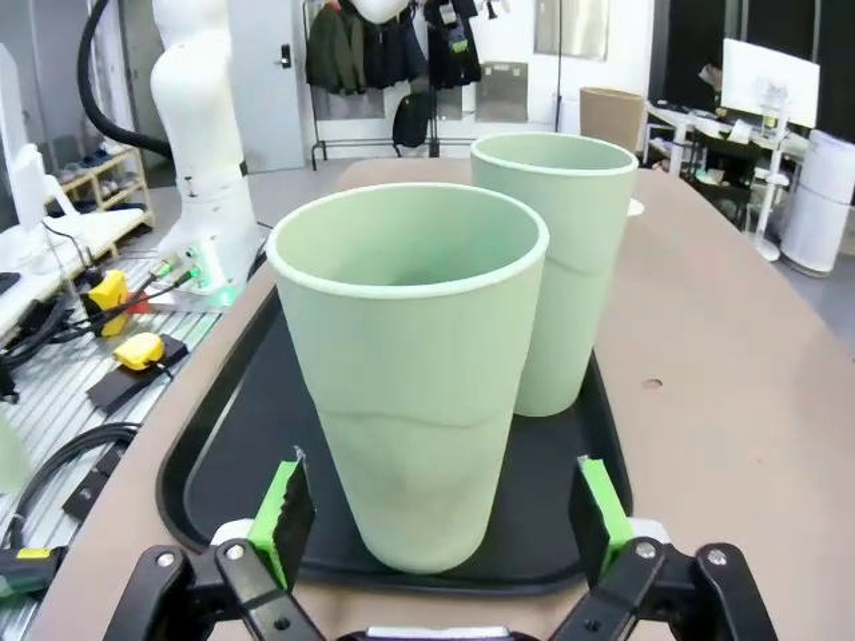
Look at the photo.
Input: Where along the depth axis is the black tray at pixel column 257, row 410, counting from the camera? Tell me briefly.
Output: Looks like 30.8 cm.
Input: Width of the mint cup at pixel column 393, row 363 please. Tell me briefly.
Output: Looks like 7.0 cm.
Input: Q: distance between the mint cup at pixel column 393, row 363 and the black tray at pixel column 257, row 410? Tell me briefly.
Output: Straight line: 21.4 cm.
